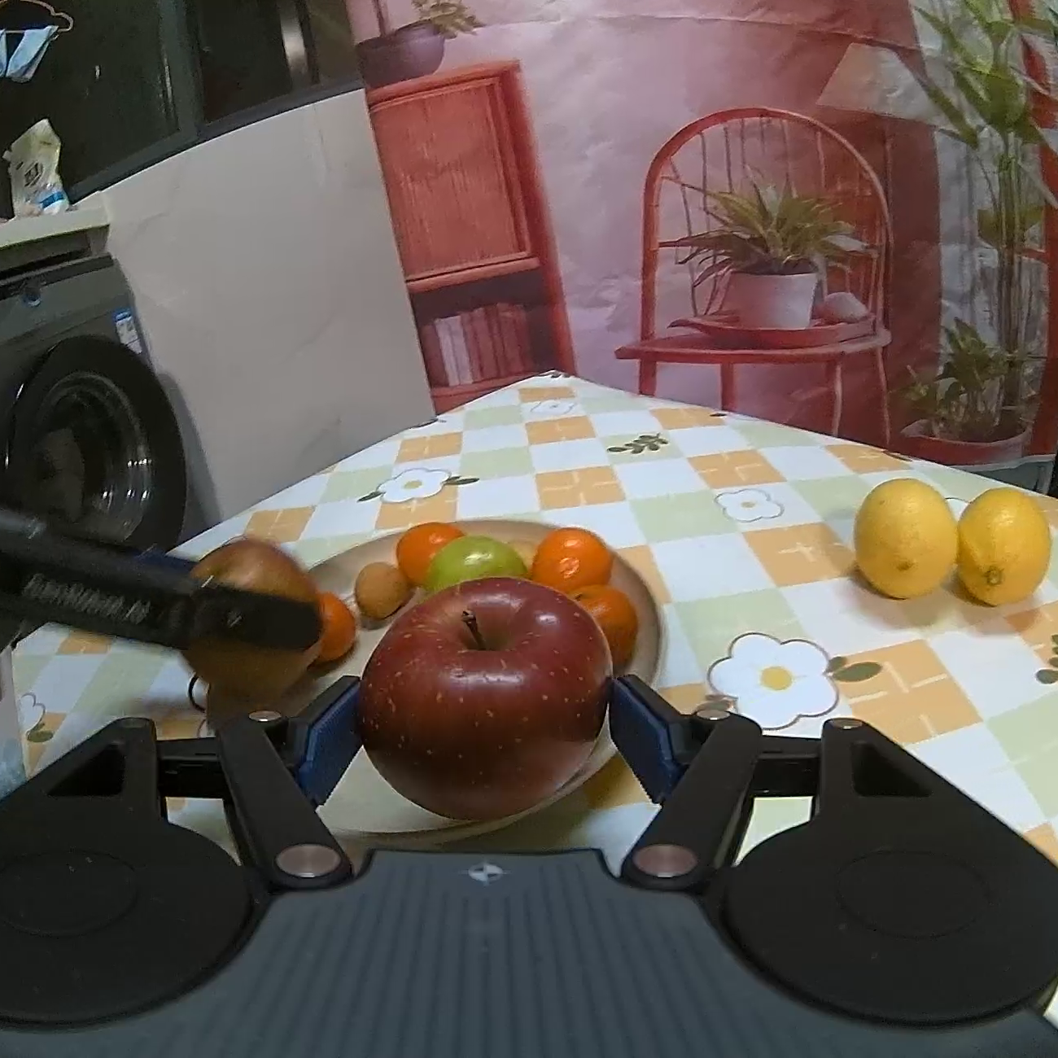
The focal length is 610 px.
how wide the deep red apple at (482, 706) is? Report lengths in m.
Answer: Roughly 0.051 m.
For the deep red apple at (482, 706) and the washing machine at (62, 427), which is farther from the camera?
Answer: The washing machine is further.
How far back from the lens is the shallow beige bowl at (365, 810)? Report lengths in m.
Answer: Close to 0.198 m.
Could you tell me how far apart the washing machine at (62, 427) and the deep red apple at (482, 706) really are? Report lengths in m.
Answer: Close to 1.183 m.
